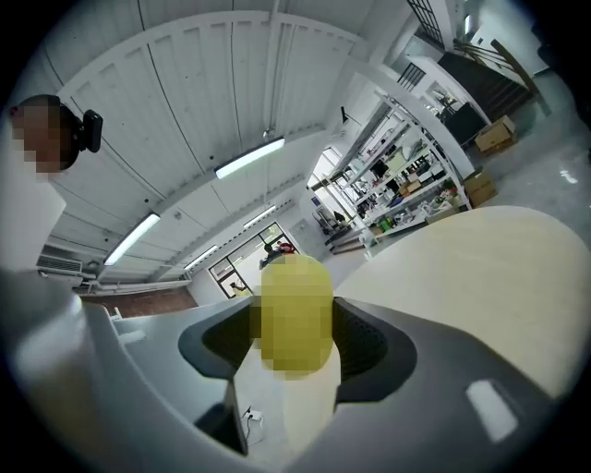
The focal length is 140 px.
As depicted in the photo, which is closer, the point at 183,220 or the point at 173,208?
the point at 173,208

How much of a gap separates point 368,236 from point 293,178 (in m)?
2.85

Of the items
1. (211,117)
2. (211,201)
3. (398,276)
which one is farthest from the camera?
(211,201)

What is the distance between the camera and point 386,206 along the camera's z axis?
230.7 centimetres

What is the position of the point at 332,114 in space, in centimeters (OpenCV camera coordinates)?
(78.1, -247.4, 235.7)

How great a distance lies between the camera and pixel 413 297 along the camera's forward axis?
345 millimetres

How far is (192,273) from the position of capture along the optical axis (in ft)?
13.45

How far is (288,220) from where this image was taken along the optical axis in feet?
16.18

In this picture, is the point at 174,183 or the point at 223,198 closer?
the point at 174,183

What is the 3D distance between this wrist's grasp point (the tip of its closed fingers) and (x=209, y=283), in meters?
5.22

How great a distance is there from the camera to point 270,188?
387.4 centimetres

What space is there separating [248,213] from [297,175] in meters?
1.98

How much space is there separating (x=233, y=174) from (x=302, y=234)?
10.057 ft

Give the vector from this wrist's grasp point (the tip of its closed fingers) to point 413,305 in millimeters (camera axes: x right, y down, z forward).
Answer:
(364, 168, 216)

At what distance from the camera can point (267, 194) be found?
4.03 meters

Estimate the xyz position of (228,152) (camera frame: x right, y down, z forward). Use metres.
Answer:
(-1.048, -1.249, 1.900)

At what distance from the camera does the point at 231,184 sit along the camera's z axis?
2.59m

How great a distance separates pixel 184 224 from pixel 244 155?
1984mm

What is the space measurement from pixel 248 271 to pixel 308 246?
215.5 centimetres

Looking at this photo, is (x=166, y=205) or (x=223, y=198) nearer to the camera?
(x=166, y=205)

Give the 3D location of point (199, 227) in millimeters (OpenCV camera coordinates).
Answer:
(-2315, -115, 2973)

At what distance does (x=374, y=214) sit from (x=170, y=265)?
502.2cm

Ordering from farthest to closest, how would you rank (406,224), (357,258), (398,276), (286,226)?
(286,226), (357,258), (406,224), (398,276)

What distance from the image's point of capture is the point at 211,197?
249.0cm

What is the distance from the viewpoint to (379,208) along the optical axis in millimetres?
2527

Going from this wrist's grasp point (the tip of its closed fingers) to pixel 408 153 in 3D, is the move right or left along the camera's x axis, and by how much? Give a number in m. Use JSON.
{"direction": "right", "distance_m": 1.529}

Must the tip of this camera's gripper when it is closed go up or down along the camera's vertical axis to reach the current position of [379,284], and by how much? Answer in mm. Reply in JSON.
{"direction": "down", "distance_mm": 179}
